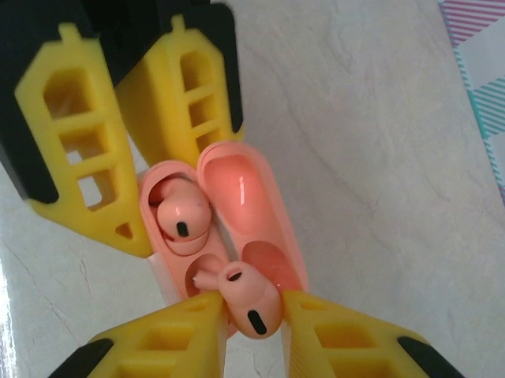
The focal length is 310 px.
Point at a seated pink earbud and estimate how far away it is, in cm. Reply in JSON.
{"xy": [183, 212], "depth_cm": 8.5}
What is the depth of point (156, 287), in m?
0.30
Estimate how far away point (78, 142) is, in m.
0.08
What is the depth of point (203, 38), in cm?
8.6
